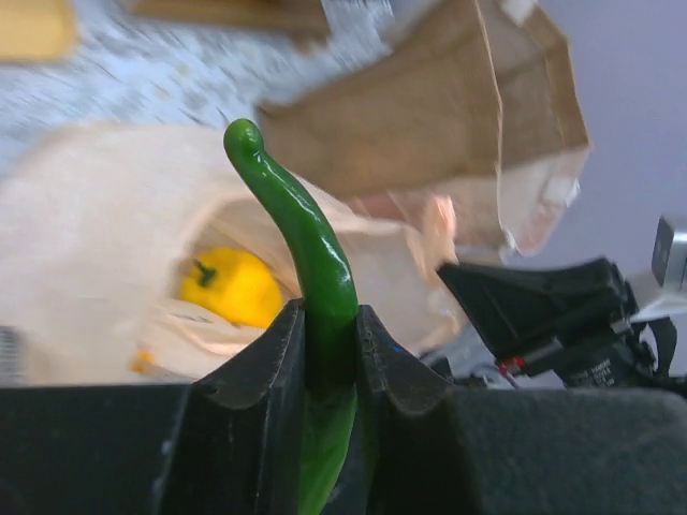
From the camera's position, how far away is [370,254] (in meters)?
0.433

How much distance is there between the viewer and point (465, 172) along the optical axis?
373 mm

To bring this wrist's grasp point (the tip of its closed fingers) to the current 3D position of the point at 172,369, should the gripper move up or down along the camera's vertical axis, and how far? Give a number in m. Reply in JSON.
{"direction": "down", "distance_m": 0.058}

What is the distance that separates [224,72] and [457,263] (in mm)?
338

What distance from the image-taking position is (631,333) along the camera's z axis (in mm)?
295

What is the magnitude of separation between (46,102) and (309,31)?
13.55 inches

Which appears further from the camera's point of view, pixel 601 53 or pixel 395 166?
pixel 601 53

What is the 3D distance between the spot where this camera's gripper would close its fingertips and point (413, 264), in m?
0.268

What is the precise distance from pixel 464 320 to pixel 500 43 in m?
0.392

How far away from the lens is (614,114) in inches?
23.46

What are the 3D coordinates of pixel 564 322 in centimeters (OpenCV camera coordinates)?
(16.2, 4.3, 29.6)

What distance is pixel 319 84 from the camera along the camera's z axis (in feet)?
1.873

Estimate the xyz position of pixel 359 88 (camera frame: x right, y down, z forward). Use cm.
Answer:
(2.4, -17.3, 42.0)

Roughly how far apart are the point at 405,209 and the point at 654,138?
40.3cm

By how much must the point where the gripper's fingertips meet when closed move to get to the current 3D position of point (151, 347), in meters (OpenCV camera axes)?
(-0.124, 0.040, 0.136)

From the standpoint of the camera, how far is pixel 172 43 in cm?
43.2

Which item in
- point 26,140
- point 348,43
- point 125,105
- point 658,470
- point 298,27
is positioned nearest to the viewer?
point 658,470

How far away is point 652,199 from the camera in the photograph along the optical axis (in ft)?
1.944

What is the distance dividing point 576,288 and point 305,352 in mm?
248

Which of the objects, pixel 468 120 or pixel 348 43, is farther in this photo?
pixel 348 43

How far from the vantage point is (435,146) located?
15.75 inches

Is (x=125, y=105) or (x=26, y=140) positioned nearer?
(x=26, y=140)

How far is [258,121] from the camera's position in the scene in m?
0.491

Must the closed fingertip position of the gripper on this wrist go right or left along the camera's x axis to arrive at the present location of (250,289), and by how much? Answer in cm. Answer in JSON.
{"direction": "left", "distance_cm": 7.4}

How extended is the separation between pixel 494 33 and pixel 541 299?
38.6 cm

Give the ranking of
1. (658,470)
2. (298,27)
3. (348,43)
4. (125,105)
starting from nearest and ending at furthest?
(658,470), (125,105), (298,27), (348,43)

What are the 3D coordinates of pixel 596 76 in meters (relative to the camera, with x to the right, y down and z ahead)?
(0.375, -0.266, 0.598)
